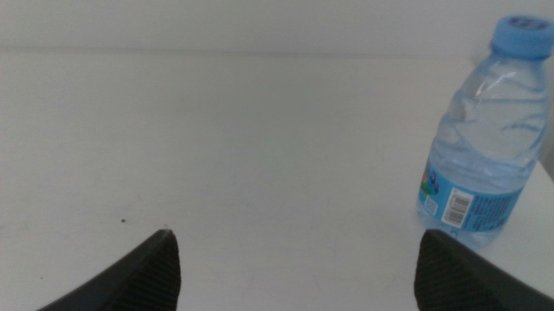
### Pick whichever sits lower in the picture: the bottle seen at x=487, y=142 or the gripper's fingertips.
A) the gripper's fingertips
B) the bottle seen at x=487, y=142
A

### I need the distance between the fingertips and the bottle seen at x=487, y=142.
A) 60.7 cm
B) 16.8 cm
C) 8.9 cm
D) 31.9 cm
B

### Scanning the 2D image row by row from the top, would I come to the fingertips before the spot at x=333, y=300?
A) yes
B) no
A

